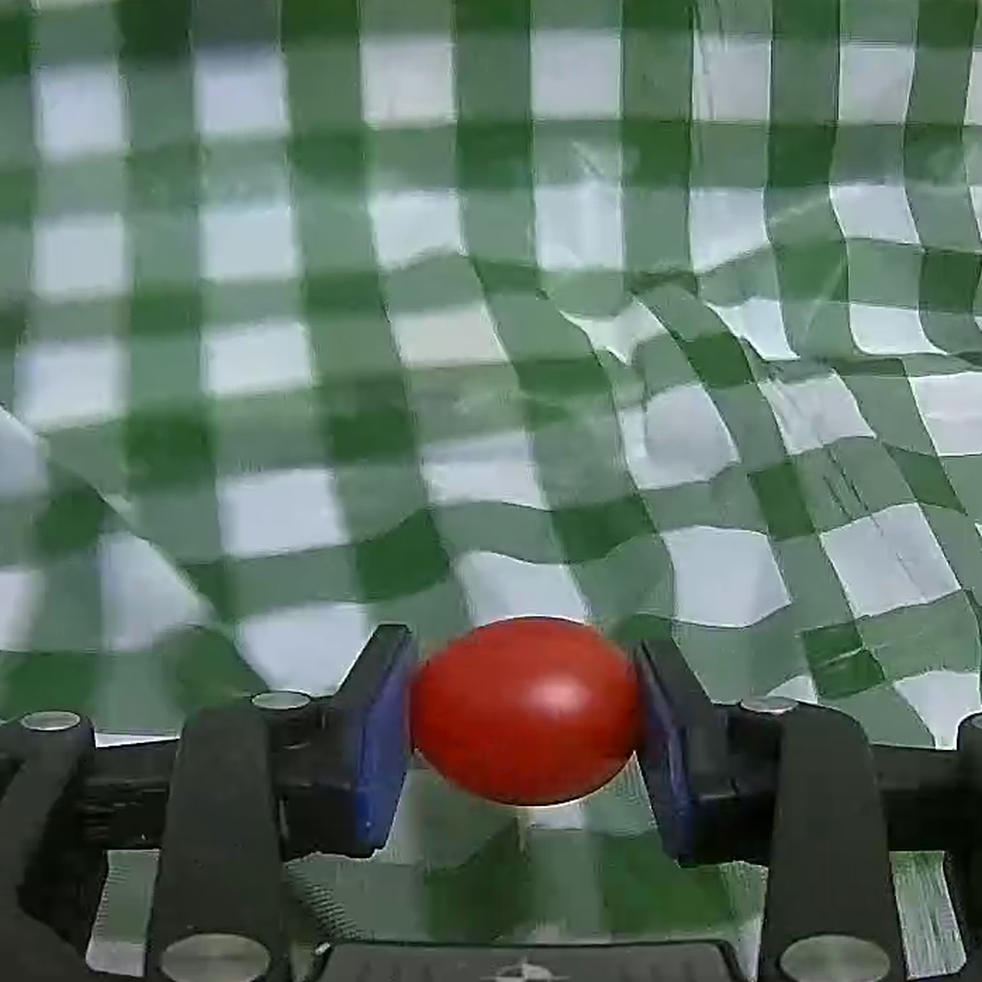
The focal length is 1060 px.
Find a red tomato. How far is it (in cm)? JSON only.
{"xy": [532, 713], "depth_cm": 12.3}
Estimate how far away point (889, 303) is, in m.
0.38
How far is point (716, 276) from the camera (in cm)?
37.9
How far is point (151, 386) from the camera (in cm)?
31.3
